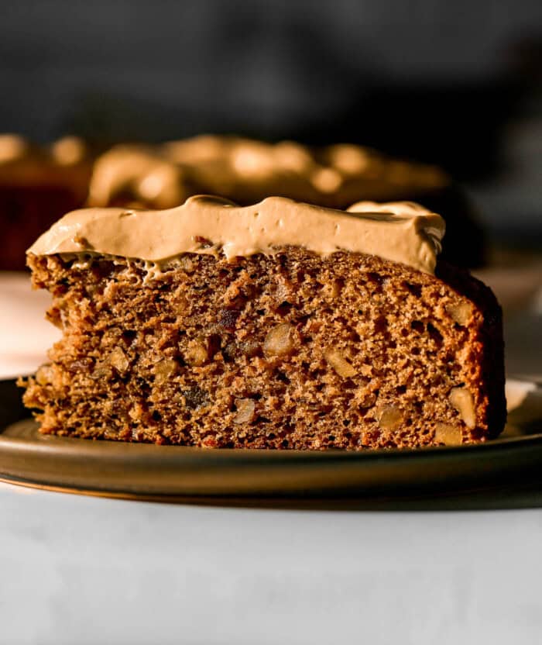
the slice of cake width across:
56 mm
sensor-to-walnut piece at (464, 405) distance:
329 mm
3D distance between the slice of cake at (264, 329) and the walnut piece at (464, 405):
49 mm
the slice of cake major axis length:
104 mm
